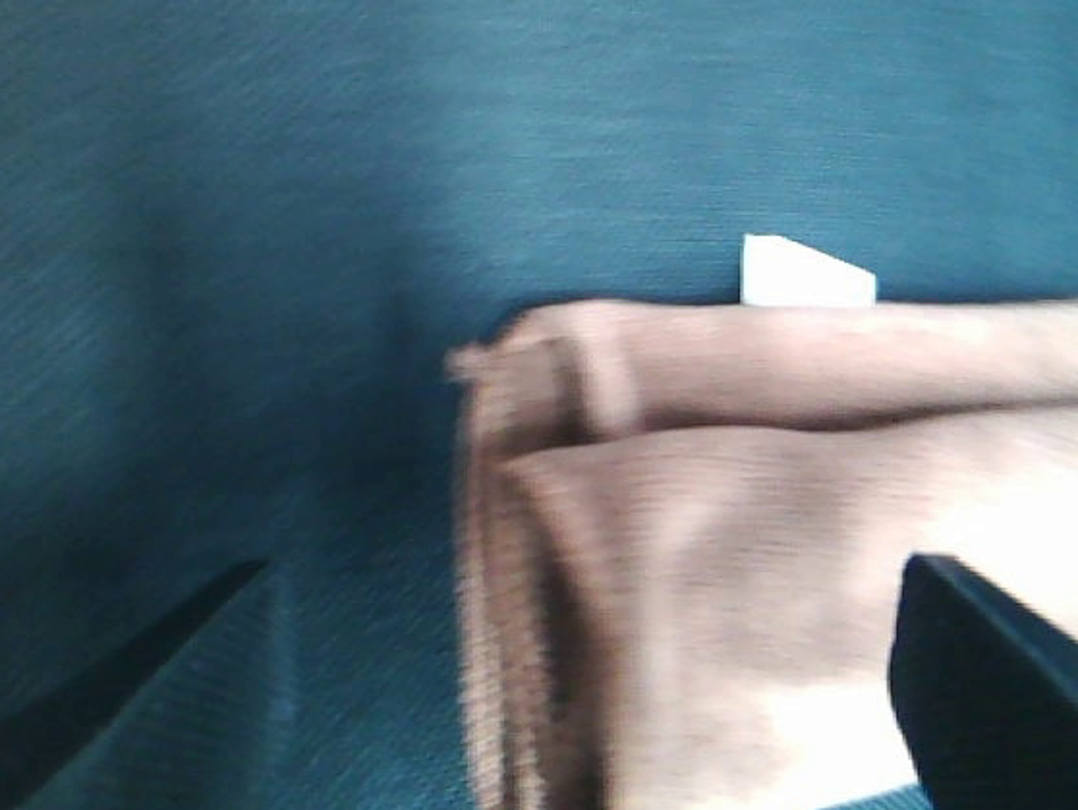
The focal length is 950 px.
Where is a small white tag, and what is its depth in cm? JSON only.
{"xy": [808, 273], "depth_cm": 19.1}
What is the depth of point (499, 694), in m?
0.158
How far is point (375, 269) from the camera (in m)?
0.153
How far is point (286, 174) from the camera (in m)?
0.148
